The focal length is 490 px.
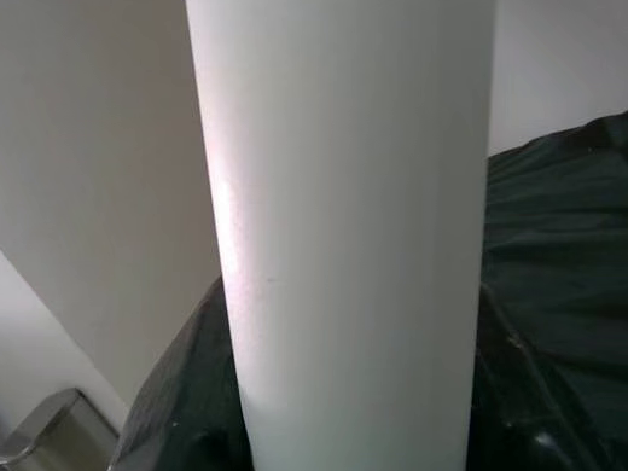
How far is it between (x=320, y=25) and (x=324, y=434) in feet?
0.148

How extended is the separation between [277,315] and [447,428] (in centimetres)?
2.4

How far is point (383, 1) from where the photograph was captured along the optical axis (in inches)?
2.05

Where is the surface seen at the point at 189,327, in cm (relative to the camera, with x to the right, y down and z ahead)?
(-1.8, 1.3, 7.2)

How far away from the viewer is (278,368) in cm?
5.6

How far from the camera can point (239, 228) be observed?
0.057 m

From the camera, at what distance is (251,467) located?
0.062 metres

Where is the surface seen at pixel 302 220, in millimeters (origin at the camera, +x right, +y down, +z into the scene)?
(-1, -2, 56)

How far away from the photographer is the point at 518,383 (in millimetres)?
62

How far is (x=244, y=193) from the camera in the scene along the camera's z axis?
57 mm

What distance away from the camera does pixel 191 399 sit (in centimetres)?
6.0

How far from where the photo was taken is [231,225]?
0.058m

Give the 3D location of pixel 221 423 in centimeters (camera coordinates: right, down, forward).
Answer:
(-1.1, 2.2, 5.8)

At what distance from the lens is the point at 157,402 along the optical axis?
61mm

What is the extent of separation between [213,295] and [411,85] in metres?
0.043

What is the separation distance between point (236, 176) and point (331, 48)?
0.018 m

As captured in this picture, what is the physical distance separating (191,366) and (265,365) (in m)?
0.013
